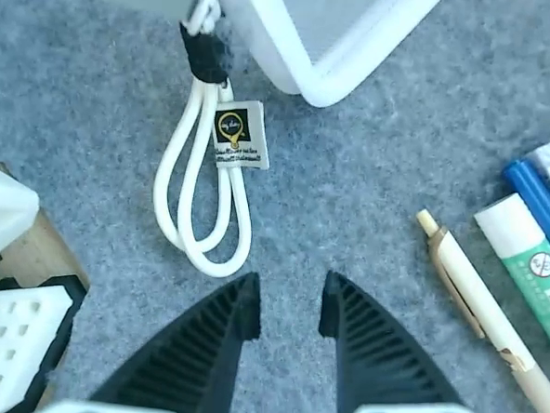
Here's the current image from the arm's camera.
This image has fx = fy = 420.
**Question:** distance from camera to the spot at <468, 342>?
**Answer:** 180 millimetres.

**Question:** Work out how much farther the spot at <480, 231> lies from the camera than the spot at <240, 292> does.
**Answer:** 66 millimetres.

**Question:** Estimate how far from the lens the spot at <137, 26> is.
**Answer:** 207 millimetres.

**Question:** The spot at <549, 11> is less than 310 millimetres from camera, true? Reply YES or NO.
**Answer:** YES.

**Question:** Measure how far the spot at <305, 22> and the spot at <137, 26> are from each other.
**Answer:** 81 millimetres.

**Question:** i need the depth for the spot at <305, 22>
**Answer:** 200 millimetres.

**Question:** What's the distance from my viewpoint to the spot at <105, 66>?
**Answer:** 205 millimetres.

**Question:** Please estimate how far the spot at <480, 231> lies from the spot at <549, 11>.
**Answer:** 113 millimetres.

